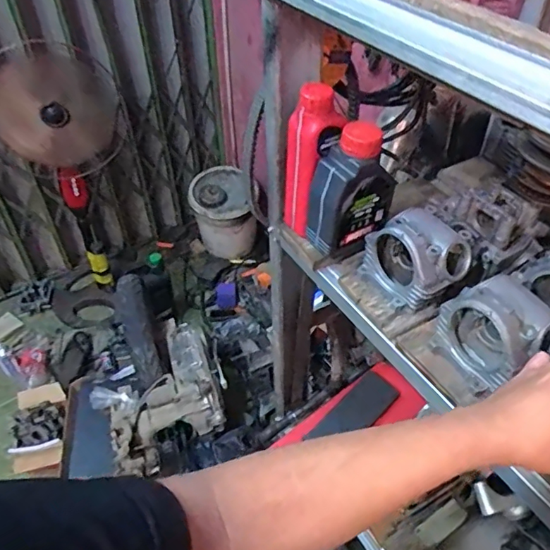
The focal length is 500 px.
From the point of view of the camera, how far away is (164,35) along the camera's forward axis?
1794 mm

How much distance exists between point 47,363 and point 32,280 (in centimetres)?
40.3

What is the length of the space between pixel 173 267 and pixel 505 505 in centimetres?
174.5

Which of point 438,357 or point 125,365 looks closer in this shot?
point 438,357

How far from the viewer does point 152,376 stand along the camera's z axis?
1462mm

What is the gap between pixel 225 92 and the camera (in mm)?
2012

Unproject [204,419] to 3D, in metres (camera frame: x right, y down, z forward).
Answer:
(-0.190, 0.396, 1.389)

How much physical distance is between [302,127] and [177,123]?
5.133 ft

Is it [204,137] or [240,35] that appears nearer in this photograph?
[240,35]

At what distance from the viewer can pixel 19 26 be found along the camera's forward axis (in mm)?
1319

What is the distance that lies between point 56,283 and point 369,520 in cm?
193.7

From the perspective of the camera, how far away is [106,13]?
1.70m

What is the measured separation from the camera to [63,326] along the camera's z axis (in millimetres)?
2013

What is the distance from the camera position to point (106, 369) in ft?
5.93

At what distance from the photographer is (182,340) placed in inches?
61.35

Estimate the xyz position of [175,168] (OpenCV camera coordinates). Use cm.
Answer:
(-43.4, -46.8, 223.1)

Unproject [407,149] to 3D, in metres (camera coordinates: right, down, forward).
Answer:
(0.277, -0.262, 1.032)

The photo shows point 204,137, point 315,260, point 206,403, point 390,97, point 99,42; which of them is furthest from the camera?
point 204,137

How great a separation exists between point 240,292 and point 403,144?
110.7 centimetres

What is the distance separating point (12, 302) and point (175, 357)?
3.077ft

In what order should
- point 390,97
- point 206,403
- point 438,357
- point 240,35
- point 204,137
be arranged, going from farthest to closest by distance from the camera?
point 204,137
point 240,35
point 206,403
point 390,97
point 438,357

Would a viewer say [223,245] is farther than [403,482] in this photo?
Yes

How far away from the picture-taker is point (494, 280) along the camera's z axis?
22.97 inches
